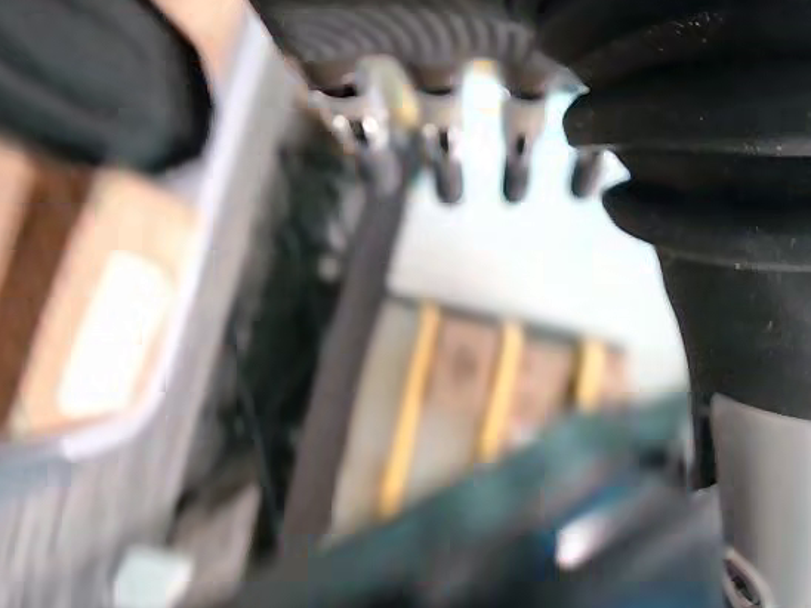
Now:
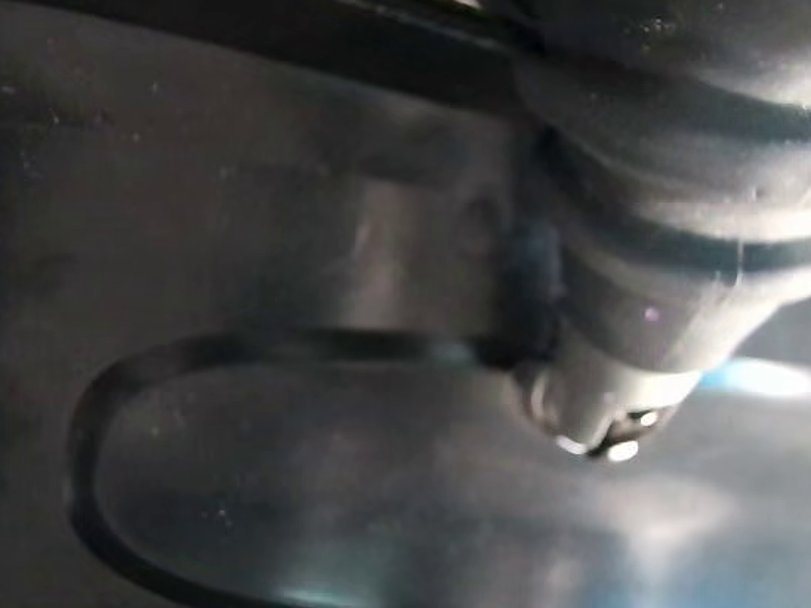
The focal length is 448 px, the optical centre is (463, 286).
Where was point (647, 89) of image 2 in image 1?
on the gripper
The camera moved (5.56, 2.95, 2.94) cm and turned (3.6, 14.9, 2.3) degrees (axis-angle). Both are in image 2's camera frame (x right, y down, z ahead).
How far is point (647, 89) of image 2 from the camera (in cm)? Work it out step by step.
Same point in image 1: it moves with the camera, so can't triangulate
Depth ~ 5.1 cm
